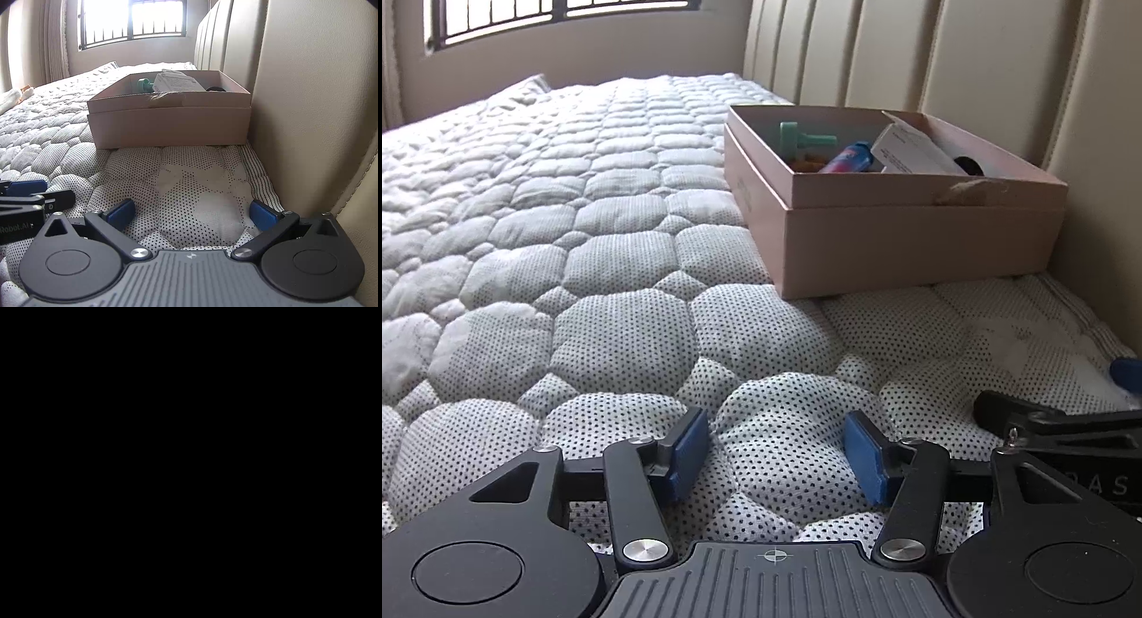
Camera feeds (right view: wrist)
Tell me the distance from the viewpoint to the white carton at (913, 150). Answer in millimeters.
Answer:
Approx. 243 millimeters.
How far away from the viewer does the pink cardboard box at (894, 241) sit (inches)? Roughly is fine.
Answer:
Approx. 9 inches.
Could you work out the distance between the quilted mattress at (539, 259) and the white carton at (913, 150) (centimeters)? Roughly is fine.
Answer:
Approx. 24 centimeters.
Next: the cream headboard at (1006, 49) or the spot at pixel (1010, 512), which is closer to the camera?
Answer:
The spot at pixel (1010, 512).
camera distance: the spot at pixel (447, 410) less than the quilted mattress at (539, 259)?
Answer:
Yes.
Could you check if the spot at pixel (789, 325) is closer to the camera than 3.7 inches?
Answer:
No.
